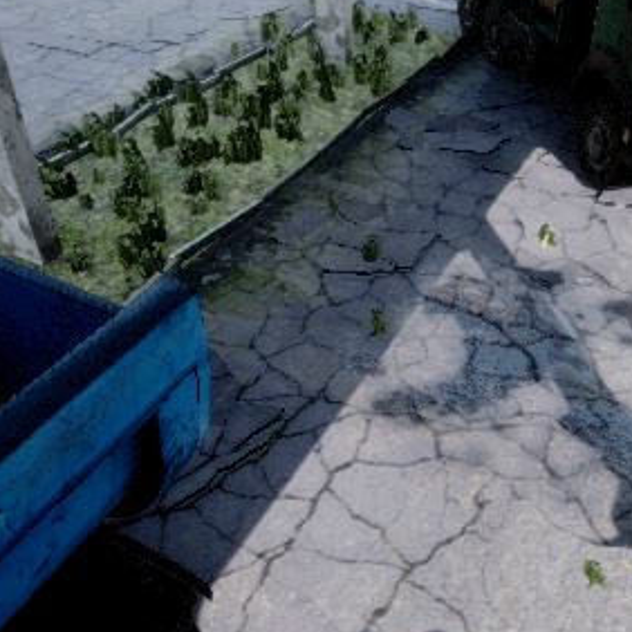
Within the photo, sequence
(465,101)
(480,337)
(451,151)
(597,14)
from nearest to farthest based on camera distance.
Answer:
(480,337)
(597,14)
(451,151)
(465,101)

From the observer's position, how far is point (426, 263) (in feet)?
28.0

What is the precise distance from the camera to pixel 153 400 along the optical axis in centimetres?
314

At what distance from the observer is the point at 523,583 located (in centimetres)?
549

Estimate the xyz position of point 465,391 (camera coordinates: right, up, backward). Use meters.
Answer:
(1.49, -0.72, -7.00)

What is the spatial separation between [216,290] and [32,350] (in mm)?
4253

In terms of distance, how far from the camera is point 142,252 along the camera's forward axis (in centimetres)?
850

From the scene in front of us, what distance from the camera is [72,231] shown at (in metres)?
9.28

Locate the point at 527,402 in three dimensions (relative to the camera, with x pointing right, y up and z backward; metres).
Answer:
(2.08, -0.83, -6.85)

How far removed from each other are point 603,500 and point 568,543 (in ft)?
1.98

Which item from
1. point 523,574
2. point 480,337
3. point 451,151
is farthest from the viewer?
point 451,151

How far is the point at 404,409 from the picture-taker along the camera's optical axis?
6873 mm

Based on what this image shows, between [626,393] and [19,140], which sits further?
[19,140]

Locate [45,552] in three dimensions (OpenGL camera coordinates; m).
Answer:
(-1.06, -0.93, -3.14)

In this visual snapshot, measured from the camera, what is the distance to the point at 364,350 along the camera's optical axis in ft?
24.6

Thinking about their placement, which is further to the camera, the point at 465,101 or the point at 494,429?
the point at 465,101

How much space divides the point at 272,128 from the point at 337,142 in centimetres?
113

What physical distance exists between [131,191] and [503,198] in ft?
16.1

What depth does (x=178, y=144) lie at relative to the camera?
35.2 feet

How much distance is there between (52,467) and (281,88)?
10.1 m

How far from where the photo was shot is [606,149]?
30.3ft

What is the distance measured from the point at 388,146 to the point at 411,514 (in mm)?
6359
